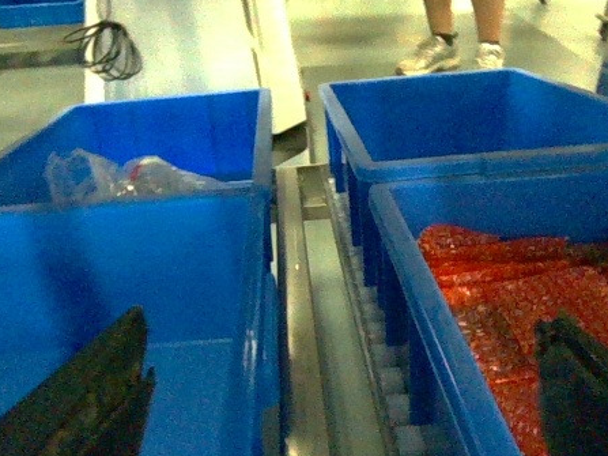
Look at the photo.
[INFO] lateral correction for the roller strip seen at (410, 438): Right.
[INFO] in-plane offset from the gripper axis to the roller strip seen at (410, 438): Right: 8.7 cm; down: 32.7 cm.
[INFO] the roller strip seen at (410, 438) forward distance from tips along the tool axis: 21.3 cm.
